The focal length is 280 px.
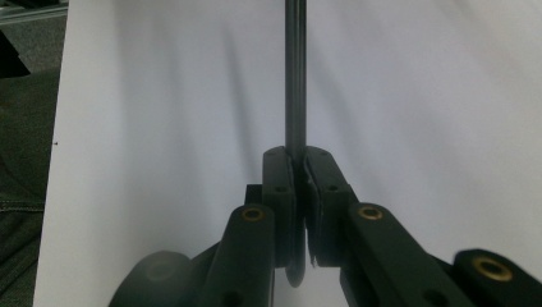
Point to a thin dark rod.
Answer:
[294,77]

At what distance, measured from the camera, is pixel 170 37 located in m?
0.206

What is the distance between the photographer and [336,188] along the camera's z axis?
0.077m

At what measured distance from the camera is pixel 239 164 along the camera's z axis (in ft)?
0.548

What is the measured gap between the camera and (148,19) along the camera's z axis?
0.212 meters

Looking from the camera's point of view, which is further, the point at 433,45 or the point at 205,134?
the point at 433,45

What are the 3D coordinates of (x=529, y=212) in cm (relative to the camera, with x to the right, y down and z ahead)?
(14.8, 3.4, 15.7)

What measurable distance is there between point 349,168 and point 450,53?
0.405 ft

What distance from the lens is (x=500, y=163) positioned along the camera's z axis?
0.169 m

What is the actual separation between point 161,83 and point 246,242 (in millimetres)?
160

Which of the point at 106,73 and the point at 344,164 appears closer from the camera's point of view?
the point at 344,164

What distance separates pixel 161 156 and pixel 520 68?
0.835ft

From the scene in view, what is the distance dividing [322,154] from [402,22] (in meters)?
0.174

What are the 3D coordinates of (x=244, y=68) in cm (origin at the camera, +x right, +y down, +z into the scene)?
(-1.8, -6.0, 19.5)

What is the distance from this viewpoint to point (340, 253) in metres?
0.077

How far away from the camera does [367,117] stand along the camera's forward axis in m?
0.181

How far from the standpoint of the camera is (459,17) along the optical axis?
0.217 metres

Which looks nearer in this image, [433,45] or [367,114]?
[367,114]
